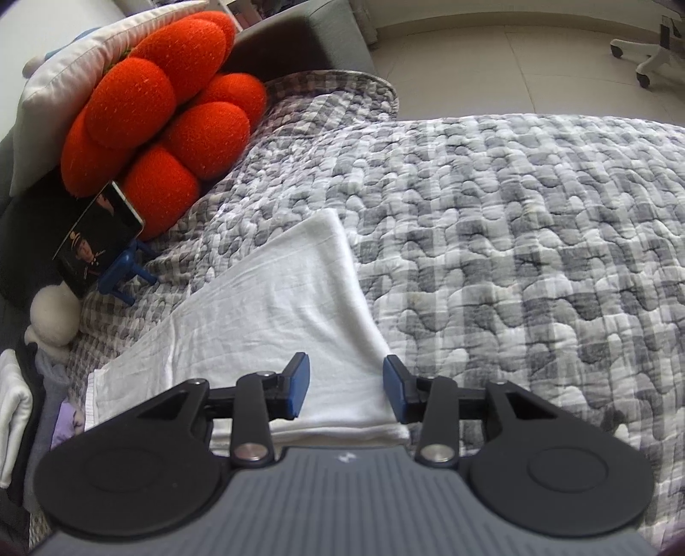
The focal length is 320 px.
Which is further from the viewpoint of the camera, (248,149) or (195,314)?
(248,149)

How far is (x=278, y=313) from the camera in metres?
0.211

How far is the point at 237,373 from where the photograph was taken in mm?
200

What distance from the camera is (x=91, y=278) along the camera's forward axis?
0.318 m

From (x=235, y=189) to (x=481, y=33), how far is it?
5.575ft

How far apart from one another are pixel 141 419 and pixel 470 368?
151 mm

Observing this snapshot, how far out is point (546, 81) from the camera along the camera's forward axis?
82.9 cm

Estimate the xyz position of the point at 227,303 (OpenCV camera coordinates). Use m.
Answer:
(-0.089, 0.016, 0.234)

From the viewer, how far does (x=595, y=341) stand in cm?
13.0

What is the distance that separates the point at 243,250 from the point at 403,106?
3.417 ft

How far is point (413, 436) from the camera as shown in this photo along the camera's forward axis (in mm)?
146

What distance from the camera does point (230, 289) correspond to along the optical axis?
241mm

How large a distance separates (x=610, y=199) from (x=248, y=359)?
0.275m

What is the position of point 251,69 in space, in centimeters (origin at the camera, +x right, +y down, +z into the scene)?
(-16.2, -37.8, 45.2)

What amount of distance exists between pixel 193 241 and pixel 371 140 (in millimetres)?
218

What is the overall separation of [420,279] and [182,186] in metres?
0.317

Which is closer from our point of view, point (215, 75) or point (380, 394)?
point (380, 394)

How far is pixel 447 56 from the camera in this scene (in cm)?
114.0

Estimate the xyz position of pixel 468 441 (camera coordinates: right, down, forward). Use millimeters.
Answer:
(59, 75, 129)

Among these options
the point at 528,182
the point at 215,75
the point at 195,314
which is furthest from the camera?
the point at 215,75

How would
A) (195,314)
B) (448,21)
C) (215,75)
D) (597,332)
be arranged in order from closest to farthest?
(597,332)
(195,314)
(215,75)
(448,21)

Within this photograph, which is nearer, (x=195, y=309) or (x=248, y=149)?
(x=195, y=309)

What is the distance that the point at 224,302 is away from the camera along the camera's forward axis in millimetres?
237
